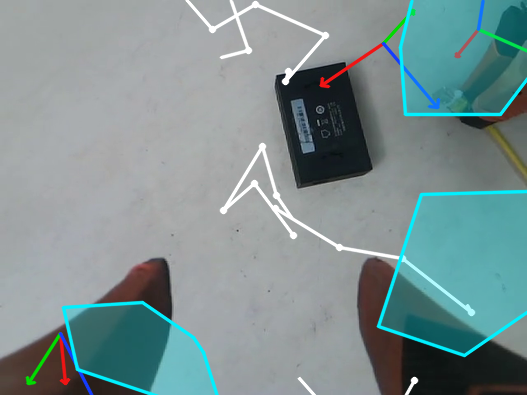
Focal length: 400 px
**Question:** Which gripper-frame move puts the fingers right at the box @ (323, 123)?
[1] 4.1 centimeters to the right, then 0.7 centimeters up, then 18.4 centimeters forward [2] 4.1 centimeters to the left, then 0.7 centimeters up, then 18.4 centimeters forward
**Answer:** 1

